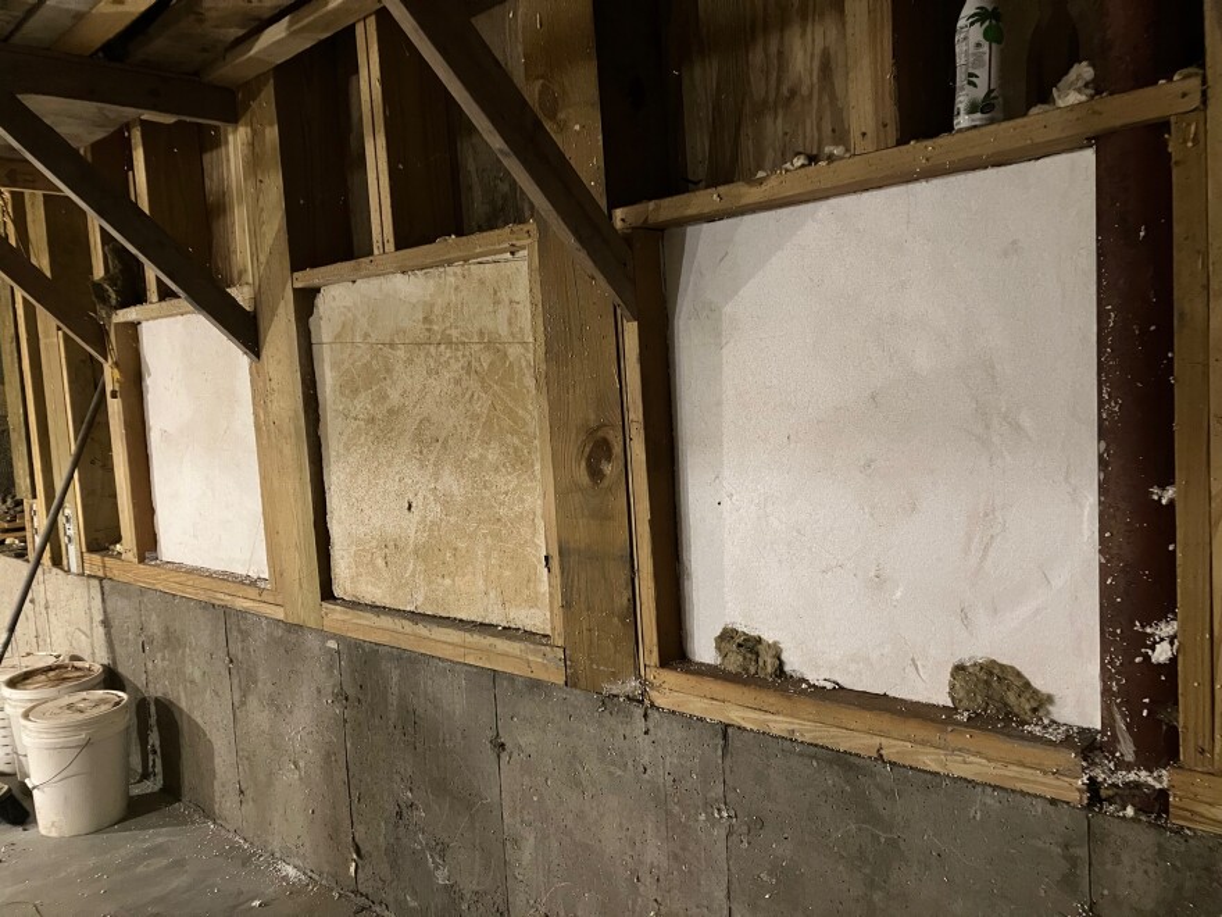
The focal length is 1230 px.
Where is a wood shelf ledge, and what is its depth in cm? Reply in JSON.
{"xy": [922, 156], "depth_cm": 162.2}
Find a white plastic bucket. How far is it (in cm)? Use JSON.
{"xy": [78, 760], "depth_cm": 317.6}
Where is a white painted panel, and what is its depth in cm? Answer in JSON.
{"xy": [896, 431], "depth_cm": 173.4}
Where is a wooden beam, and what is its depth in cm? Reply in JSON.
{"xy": [1193, 439], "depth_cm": 145.3}
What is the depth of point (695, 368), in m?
1.967
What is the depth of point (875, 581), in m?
1.785
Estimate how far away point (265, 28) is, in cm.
245.9
